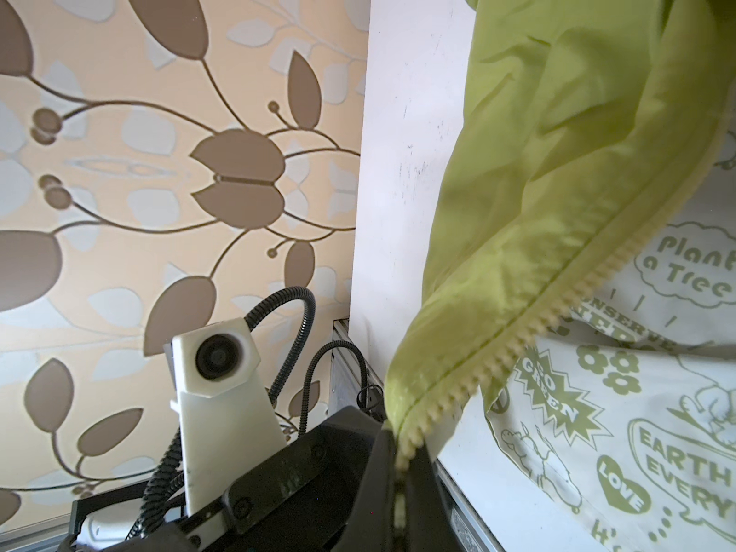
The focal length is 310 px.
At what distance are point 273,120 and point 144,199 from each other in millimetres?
226

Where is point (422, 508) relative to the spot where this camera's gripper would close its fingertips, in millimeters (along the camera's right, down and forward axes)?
(2, -4, -31)

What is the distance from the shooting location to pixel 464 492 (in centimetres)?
30.6

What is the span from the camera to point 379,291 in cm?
47.2

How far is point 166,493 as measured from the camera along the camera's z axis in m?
0.146

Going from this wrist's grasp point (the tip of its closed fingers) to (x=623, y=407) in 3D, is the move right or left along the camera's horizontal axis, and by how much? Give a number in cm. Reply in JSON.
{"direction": "right", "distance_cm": 14.0}

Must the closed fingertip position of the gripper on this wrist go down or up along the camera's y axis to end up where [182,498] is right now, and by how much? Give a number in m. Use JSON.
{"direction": "down", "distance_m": 0.046}

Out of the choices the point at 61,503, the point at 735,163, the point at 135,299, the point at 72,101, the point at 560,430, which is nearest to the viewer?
the point at 735,163

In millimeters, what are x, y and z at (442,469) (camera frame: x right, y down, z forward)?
(84, 200, 339)

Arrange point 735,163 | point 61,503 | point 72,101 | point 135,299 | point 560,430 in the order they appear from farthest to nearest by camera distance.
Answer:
point 61,503 > point 135,299 > point 72,101 > point 560,430 > point 735,163

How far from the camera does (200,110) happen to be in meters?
0.495

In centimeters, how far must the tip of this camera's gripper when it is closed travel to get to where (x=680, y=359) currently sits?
14.8

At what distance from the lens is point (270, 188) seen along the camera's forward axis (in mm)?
563

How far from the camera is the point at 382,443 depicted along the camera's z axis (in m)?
0.084

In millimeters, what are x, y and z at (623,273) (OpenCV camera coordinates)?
(150, -1, 166)

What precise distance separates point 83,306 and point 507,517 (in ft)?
2.017

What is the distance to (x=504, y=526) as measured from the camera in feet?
0.850

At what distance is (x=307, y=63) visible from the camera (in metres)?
0.532

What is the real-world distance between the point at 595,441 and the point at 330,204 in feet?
1.740

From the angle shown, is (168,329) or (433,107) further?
(168,329)

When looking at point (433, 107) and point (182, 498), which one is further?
point (433, 107)

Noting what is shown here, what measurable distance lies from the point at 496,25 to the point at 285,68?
1.372ft

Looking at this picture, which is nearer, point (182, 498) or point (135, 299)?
point (182, 498)

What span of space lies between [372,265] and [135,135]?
1.255 ft

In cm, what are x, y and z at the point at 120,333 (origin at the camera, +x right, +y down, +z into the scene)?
(-38.9, 8.5, 54.0)

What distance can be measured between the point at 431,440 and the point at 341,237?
56.3 cm

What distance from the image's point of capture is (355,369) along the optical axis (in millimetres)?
568
